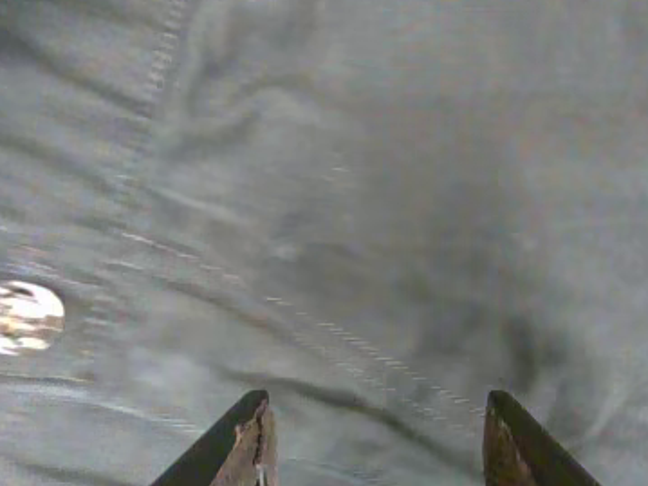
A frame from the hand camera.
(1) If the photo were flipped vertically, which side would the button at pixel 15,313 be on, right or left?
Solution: left
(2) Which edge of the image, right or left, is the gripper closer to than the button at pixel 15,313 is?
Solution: right
